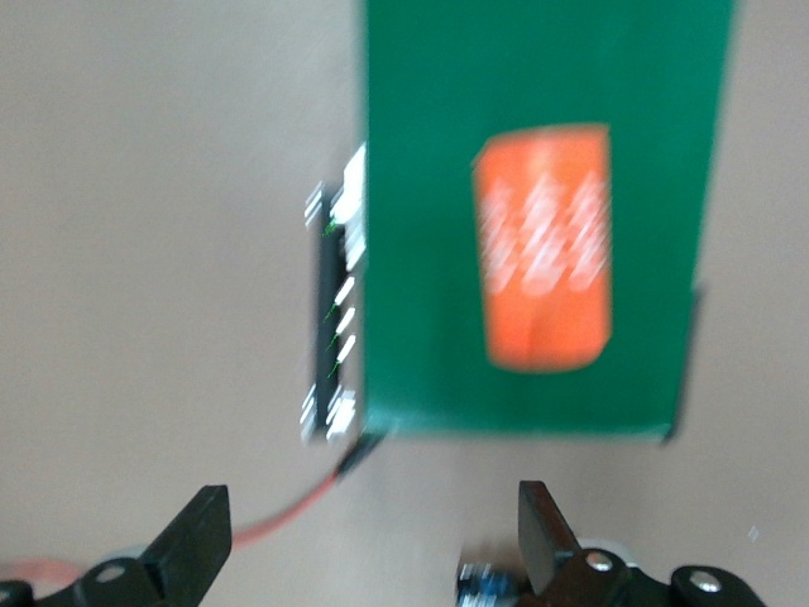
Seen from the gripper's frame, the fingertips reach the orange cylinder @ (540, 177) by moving 62 mm right, 111 mm up and 37 mm forward.
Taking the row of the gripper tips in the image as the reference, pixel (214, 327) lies above it.
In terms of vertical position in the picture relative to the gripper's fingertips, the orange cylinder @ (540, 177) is further up.
